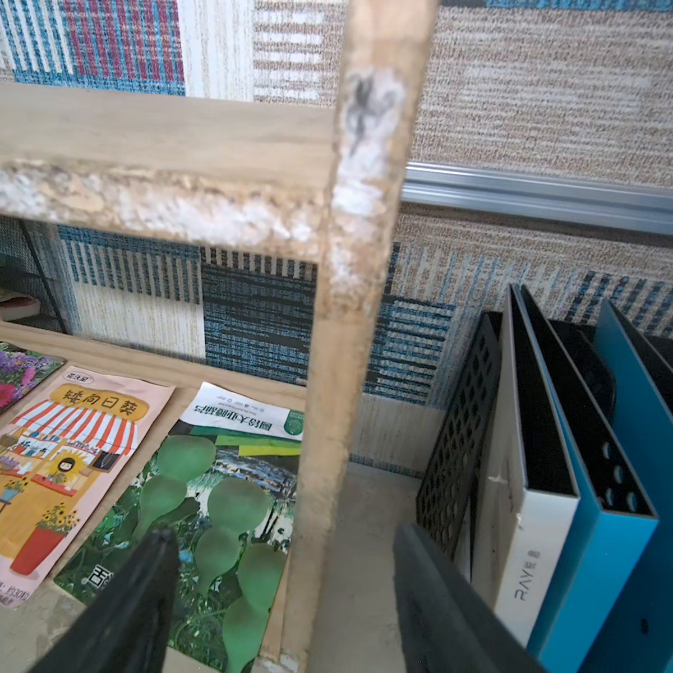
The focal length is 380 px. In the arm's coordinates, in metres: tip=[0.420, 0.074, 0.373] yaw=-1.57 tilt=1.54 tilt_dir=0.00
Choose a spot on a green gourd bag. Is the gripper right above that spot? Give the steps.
Green gourd bag: pixel (213, 511)
Where the gripper would land: below the picture
Error right in the picture ≈ -0.041 m
Error up in the picture ≈ 0.109 m
Picture right, in the arm's axes = (cos(yaw), sin(yaw)) = (cos(-1.57), sin(-1.57)) = (0.001, -1.000)
Picture up, in the arm's axes = (-sin(yaw), cos(yaw)) = (1.000, 0.001)
Move = error right × picture right + error up × picture up = -0.041 × (0.001, -1.000) + 0.109 × (1.000, 0.001) = (0.109, 0.041) m
New position = tip + move = (0.420, 0.074) + (0.109, 0.041) = (0.529, 0.115) m
Distance to move = √(0.109² + 0.041²) = 0.116 m
Lined up (within 0.02 m)? 0.116 ≥ 0.02, so no
